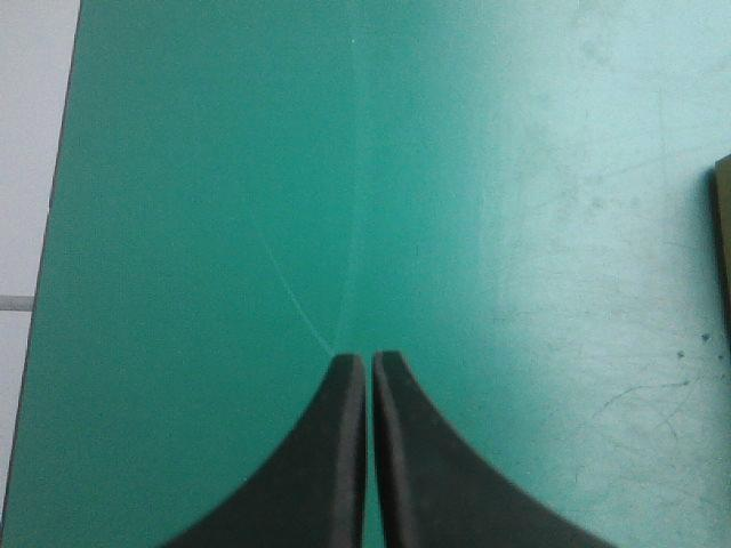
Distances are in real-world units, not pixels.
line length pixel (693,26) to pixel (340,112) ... 7.2 in
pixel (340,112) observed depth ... 12.6 in
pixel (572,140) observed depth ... 11.3 in
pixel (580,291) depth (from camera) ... 10.8 in
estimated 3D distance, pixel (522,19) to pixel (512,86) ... 1.5 in
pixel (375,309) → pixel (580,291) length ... 4.0 in
